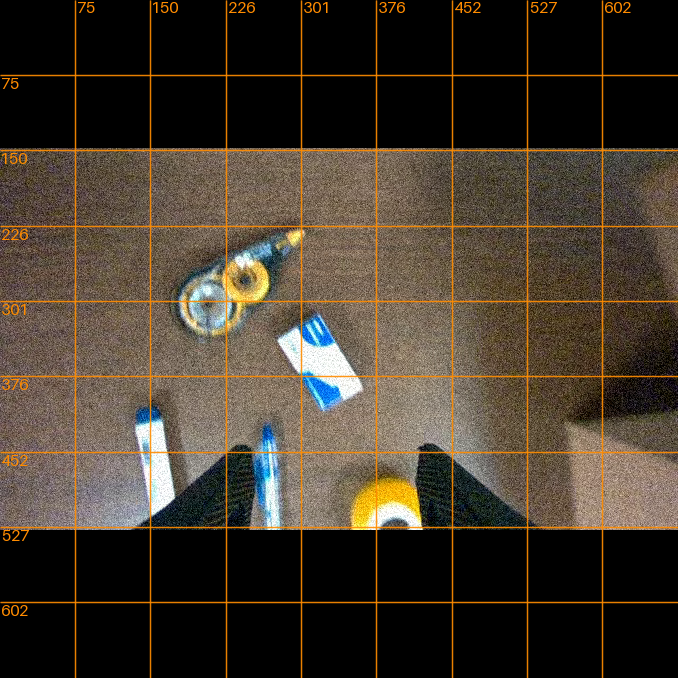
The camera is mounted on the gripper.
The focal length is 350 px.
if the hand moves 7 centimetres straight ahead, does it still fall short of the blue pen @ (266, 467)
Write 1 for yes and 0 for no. 1
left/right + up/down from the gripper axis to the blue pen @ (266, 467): The offset is 4.7 centimetres to the left and 9.9 centimetres down.
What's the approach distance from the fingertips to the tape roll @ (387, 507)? 7.5 centimetres from the fingertips.
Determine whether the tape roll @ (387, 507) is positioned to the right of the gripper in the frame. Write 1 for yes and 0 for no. 1
